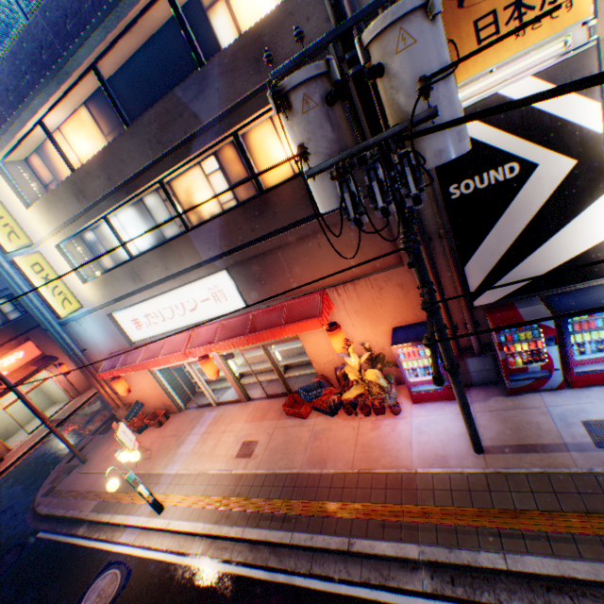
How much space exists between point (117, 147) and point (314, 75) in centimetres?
739

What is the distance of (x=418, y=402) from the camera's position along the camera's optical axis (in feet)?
27.7

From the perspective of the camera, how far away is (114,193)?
9.16m

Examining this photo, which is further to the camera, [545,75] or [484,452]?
[484,452]

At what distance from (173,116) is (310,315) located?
6127 mm

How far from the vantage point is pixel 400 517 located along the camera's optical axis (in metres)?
6.16

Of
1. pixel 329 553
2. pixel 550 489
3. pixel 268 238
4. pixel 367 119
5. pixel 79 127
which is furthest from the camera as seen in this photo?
pixel 79 127

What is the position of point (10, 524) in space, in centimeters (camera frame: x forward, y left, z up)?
(1223, 1179, -900)

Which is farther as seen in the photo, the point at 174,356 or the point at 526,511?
the point at 174,356

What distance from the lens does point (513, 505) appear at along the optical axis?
18.2 ft

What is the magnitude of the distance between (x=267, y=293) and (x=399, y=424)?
538cm

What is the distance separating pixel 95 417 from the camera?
1814 cm

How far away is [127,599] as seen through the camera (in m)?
7.35

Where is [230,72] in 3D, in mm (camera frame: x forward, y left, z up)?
(6711, 1583, 5107)

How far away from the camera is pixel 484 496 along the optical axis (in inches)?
231

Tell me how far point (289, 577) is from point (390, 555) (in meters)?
2.23

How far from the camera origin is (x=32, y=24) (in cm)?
749

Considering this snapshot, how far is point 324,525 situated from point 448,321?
5566 millimetres

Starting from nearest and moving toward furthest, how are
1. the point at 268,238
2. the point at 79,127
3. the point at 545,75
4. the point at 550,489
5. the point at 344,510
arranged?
the point at 545,75 → the point at 550,489 → the point at 344,510 → the point at 268,238 → the point at 79,127

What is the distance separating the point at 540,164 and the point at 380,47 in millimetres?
4489

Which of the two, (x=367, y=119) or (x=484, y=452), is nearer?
(x=367, y=119)

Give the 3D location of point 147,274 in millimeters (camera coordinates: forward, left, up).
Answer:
(10336, 5281, 953)

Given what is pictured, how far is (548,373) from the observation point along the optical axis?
698 centimetres
